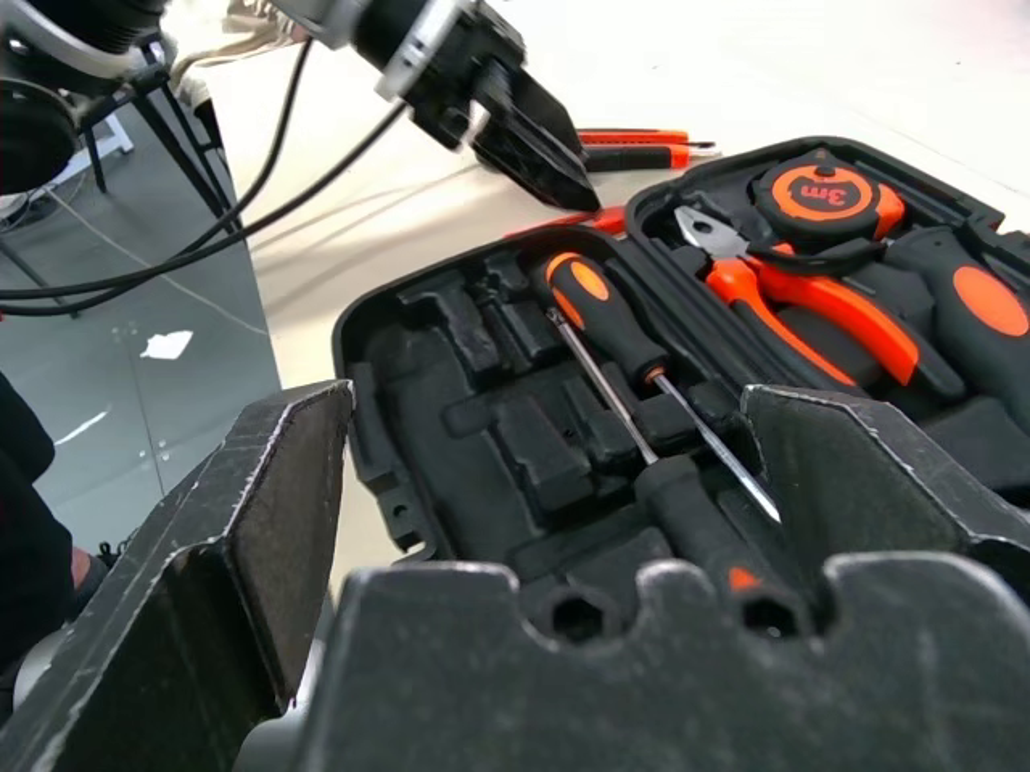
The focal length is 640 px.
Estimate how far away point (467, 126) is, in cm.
31.4
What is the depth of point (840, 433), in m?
0.076
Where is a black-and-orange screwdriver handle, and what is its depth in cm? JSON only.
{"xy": [588, 298], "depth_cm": 27.9}
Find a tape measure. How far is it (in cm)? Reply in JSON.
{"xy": [816, 201], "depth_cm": 29.4}
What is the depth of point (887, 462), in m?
0.068
